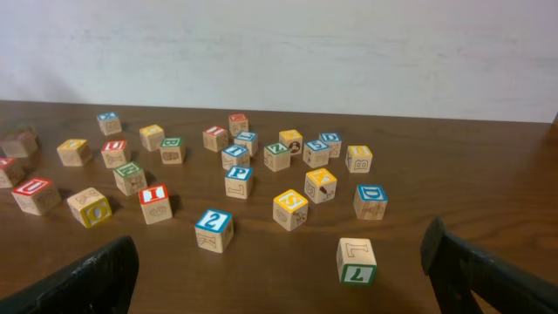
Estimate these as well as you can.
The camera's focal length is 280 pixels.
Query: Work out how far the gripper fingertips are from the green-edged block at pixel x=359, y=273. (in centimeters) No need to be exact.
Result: 19 centimeters away.
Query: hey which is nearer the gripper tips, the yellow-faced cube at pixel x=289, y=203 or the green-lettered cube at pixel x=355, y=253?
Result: That would be the green-lettered cube.
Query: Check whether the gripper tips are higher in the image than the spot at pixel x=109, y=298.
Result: Yes.
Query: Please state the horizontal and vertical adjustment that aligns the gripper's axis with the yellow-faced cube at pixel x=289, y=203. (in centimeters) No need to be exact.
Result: You'd move 1 centimeter right and 11 centimeters down.
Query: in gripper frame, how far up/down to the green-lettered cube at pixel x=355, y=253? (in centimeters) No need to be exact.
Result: It's 12 centimeters down.
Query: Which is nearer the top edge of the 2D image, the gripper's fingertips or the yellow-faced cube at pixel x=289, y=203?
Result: The yellow-faced cube at pixel x=289, y=203 is nearer the top of the 2D image than the gripper's fingertips.
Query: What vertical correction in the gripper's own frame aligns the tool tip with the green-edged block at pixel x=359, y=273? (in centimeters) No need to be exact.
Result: It's 13 centimeters down in the gripper's frame.
